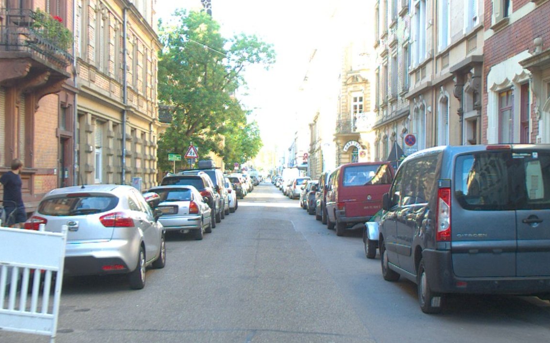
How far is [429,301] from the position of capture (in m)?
9.29

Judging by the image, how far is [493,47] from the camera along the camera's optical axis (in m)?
20.6

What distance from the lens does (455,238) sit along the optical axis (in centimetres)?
868

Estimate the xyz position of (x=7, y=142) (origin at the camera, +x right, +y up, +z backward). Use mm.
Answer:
(-6450, 663, -18497)

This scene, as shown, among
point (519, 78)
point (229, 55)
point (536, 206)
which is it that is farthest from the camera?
point (229, 55)

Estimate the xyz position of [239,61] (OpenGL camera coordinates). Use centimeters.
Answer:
(-246, 729, -5373)

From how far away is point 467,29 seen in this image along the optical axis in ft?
76.2

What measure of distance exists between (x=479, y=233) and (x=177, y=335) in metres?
3.51

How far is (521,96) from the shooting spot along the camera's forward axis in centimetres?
1852

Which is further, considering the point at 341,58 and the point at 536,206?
the point at 341,58

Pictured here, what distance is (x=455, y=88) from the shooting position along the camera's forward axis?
23577mm

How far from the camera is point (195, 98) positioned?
174 feet

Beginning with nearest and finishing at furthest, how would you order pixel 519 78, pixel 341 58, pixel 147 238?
pixel 147 238 → pixel 519 78 → pixel 341 58

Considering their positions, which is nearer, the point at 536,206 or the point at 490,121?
the point at 536,206

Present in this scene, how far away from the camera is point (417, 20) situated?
99.4ft

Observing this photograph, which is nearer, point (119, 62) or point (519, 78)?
point (519, 78)

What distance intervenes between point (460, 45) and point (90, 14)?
40.6ft

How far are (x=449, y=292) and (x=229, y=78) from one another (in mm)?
45808

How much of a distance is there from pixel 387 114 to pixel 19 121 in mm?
22666

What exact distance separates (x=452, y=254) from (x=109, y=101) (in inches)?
874

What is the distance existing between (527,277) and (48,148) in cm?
1592

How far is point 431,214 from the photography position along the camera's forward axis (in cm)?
895

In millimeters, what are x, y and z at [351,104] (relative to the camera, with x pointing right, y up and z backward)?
(5748, 4820, -58750)
